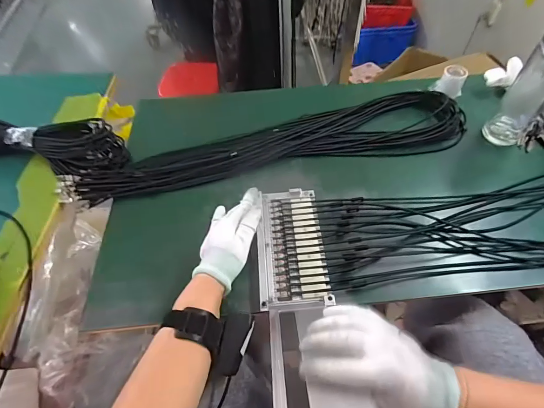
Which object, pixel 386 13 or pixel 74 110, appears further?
pixel 386 13

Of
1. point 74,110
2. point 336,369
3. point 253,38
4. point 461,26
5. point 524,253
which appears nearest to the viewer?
point 336,369

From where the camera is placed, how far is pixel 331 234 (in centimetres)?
47.4

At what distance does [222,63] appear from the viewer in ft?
3.66

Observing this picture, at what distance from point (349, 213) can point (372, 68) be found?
4.966ft

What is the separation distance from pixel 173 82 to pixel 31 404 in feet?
3.82

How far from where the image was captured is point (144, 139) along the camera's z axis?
2.049 ft

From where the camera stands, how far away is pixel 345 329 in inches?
12.04

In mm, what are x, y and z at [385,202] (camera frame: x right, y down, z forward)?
(185, -1, 505)

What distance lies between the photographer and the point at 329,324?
316 mm

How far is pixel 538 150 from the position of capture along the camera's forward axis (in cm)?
56.4

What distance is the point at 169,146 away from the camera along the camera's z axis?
64.8 cm

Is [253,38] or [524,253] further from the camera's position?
[253,38]

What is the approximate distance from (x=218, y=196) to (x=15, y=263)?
30.5 cm

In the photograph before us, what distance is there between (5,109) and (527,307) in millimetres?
1647

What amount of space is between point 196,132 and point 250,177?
0.20 metres

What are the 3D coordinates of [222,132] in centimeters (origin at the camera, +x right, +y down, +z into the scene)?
(-10.9, -15.7, 70.7)

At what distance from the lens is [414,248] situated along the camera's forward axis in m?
0.46

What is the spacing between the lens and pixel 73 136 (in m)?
0.60

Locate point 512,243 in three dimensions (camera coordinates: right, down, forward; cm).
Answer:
(36.1, 6.0, 45.4)

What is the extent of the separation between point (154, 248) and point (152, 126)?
23.8cm

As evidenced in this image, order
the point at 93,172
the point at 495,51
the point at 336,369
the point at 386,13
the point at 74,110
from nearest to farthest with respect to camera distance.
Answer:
the point at 336,369
the point at 93,172
the point at 74,110
the point at 495,51
the point at 386,13

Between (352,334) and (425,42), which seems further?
(425,42)
